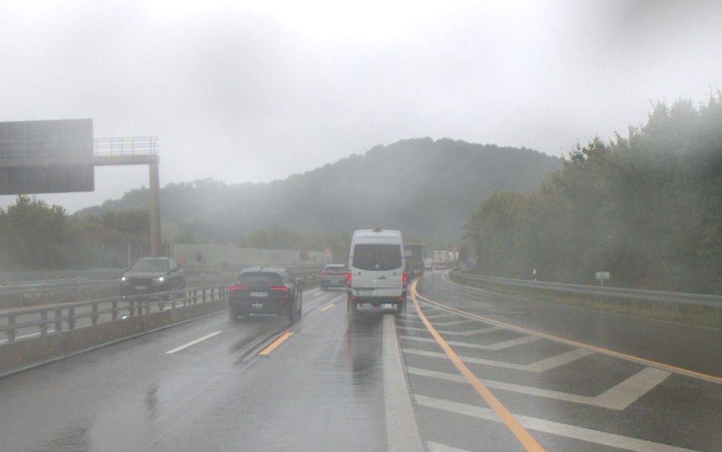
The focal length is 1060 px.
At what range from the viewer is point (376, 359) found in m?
33.6

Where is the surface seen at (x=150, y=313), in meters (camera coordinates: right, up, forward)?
(-4.76, -1.89, 24.06)

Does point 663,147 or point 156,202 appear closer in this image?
point 663,147

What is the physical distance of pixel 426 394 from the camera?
12641 mm

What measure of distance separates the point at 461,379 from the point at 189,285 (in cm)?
1513

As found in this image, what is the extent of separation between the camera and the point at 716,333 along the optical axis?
2963 cm

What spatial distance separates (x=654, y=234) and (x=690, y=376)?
32.0 m

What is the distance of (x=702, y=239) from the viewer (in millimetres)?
35986

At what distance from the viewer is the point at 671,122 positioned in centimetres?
4318

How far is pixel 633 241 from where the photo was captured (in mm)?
46245

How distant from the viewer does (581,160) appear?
55.2m

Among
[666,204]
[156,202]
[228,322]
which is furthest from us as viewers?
[156,202]

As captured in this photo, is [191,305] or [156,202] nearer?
[191,305]

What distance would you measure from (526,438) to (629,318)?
3256 centimetres

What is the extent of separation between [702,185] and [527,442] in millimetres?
33314

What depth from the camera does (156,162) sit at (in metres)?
64.0

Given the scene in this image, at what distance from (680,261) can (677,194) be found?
429 centimetres

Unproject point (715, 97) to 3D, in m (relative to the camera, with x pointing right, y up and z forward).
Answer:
(12.85, 4.41, 38.04)

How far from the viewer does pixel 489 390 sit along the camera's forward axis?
13267mm

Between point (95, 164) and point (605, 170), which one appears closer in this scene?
point (605, 170)

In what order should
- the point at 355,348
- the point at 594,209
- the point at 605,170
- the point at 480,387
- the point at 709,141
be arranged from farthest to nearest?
1. the point at 594,209
2. the point at 605,170
3. the point at 709,141
4. the point at 355,348
5. the point at 480,387

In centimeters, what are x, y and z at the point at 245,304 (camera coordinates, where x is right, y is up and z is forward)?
(-306, -199, 2817)

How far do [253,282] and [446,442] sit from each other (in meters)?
19.2
